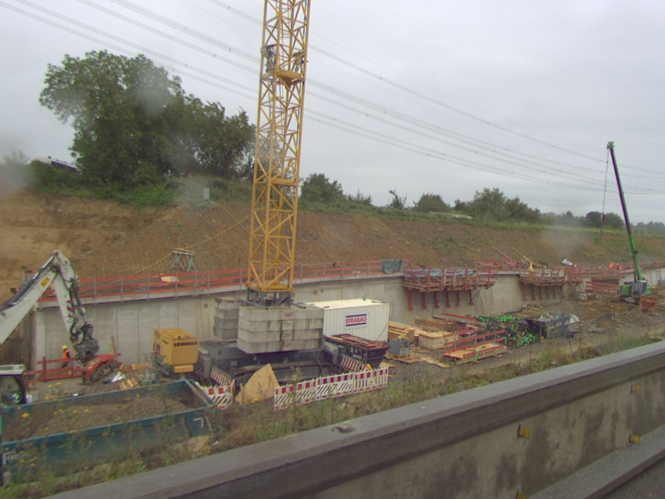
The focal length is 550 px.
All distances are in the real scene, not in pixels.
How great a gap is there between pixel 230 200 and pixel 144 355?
20.7m

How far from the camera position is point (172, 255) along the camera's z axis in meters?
40.4

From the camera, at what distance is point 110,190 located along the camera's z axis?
170ft

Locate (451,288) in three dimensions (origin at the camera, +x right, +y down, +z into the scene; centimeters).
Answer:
(1077, 340, 5032)

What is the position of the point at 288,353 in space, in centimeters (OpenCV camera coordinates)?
(-219, 497, 2739)

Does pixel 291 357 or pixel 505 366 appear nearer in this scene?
pixel 291 357

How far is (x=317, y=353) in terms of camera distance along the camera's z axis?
93.8 feet

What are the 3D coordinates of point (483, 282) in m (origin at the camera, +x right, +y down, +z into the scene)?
(14.41, 3.02, 53.14)

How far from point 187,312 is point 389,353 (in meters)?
13.2

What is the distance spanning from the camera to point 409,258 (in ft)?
162

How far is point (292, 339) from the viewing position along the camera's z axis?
1020 inches

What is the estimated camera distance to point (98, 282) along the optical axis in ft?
114

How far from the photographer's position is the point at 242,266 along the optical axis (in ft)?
140

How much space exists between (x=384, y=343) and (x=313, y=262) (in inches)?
354

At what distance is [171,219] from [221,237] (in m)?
4.19

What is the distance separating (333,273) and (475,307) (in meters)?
19.6

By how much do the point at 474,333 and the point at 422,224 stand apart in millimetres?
28375

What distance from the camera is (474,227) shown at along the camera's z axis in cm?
7394

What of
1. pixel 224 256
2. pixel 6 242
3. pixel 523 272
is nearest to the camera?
pixel 224 256

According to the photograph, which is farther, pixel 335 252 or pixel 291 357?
pixel 335 252

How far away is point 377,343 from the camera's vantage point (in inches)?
1171

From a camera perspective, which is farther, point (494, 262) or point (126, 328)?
point (494, 262)

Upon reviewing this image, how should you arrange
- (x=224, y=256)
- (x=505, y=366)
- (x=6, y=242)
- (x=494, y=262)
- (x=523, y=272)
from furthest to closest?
(x=523, y=272) → (x=494, y=262) → (x=6, y=242) → (x=224, y=256) → (x=505, y=366)
